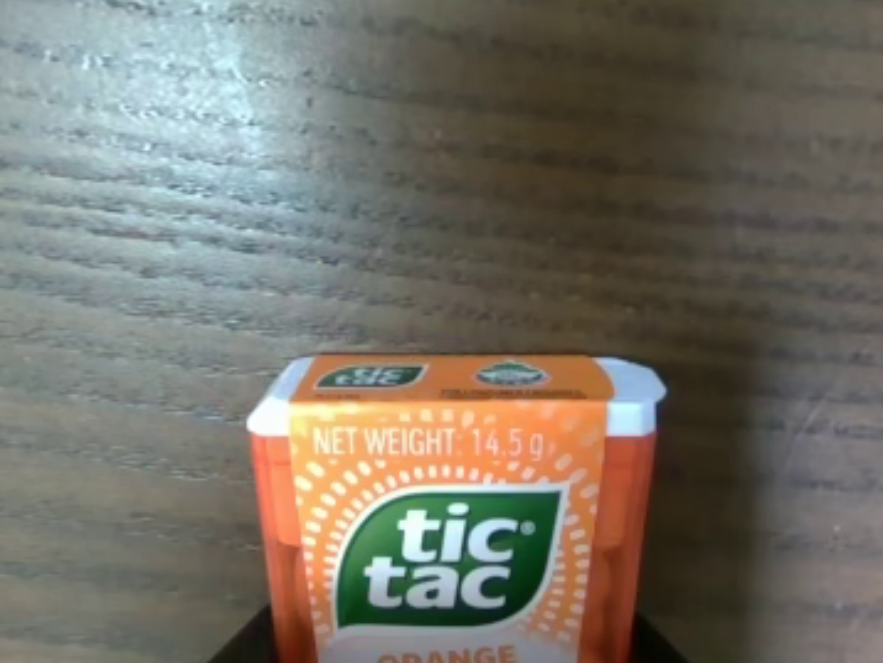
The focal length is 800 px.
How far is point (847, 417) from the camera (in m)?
0.091
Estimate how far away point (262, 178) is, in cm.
8.3
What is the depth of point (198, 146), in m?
0.082
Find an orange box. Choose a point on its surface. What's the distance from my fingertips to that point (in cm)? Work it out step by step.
Where the fingertips would meet: pixel (438, 662), depth ≈ 9.6 cm
Orange box: pixel (457, 464), depth ≈ 6.7 cm
Ahead = object depth − fingertip depth = 6.7 − 9.6 = -2.9 cm
Right of the fingertips ≈ 0.2 cm
Down from the fingertips ≈ -2.8 cm
Distance = √(ahead² + right² + down²) = √((-2.9)² + 0.2² + (-2.8)²) = 4.0 cm
